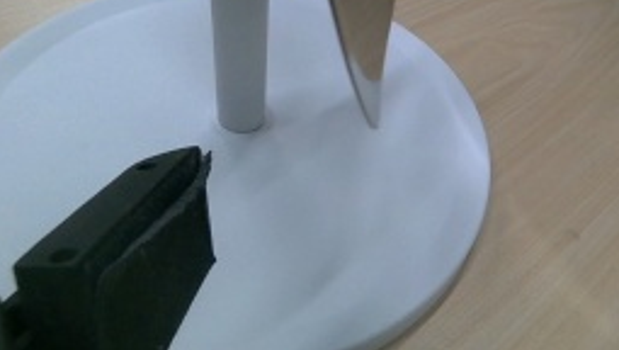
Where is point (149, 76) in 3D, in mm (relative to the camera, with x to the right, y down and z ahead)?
(-67, -42, 232)

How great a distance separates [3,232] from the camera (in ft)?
0.594

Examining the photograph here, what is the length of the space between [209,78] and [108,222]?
169mm

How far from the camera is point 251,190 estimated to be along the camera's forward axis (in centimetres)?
19.8

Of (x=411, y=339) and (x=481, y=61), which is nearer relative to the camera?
(x=411, y=339)

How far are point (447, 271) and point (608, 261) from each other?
0.074m

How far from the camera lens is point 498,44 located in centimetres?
28.8

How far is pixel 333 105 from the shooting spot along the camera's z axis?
229 mm

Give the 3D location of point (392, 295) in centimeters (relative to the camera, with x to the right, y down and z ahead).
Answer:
(2.7, 3.9, 17.3)

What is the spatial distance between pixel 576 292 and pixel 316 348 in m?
0.102

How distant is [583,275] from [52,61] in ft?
0.766

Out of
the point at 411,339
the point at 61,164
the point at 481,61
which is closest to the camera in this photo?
the point at 411,339

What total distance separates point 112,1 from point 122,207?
0.215 m

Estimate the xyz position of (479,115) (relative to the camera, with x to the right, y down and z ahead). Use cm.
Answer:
(7.7, -2.7, 23.1)

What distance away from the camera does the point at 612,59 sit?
11.44 inches

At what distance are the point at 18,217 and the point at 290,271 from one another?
0.090 metres

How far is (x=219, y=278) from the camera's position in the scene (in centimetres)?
17.4

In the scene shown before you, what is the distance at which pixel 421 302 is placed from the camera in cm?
17.3

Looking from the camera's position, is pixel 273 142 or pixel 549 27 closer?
pixel 273 142

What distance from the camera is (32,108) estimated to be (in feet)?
0.710

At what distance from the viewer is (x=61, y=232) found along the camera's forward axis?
2.88 inches

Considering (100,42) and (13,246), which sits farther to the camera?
(100,42)

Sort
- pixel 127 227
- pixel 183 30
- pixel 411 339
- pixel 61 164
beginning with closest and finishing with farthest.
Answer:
pixel 127 227
pixel 411 339
pixel 61 164
pixel 183 30
